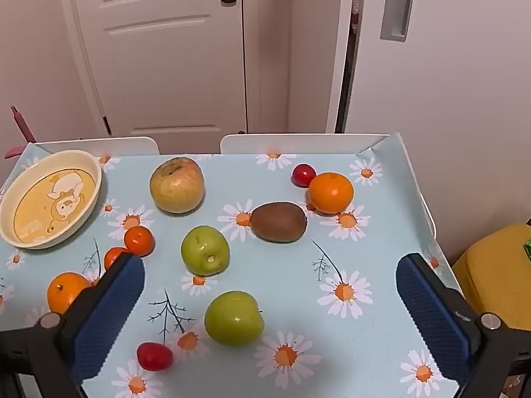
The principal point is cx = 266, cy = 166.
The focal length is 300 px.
Input: Taking the camera as the origin, where is the kiwi? Express it as x, y, z in metres along x right, y down, z forward.
Output: 0.012, 0.058, 0.331
